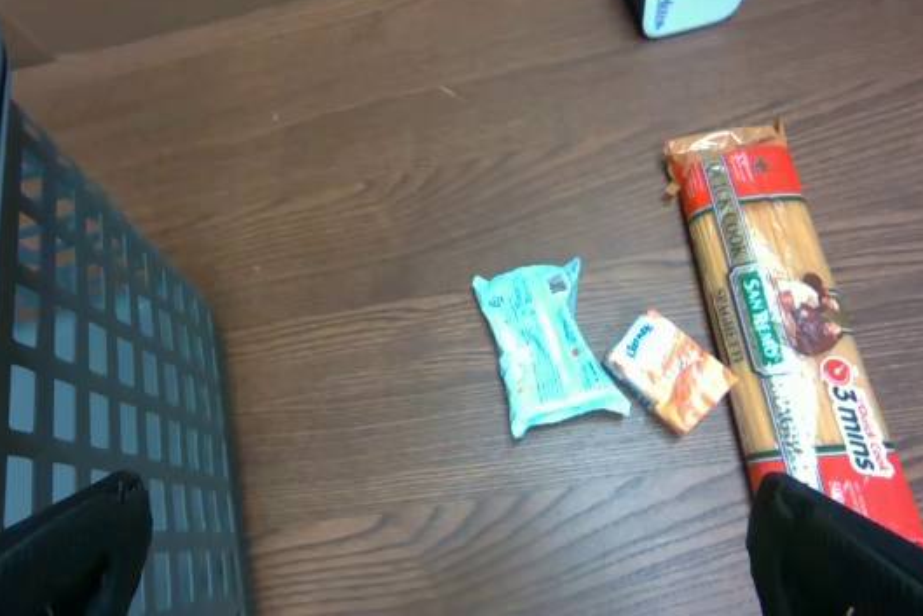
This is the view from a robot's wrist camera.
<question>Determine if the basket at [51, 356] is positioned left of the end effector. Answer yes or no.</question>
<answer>yes</answer>
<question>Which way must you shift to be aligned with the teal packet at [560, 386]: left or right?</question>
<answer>right</answer>
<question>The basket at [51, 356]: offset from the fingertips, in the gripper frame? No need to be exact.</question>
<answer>16 cm to the left, 5 cm down, 13 cm forward</answer>
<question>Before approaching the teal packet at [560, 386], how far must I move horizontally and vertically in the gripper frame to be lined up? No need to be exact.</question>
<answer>8 cm to the right, 15 cm down</answer>
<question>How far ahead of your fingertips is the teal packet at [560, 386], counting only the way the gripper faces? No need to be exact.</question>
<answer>approximately 26 cm</answer>
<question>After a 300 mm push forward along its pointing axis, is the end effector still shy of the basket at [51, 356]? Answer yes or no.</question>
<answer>no</answer>
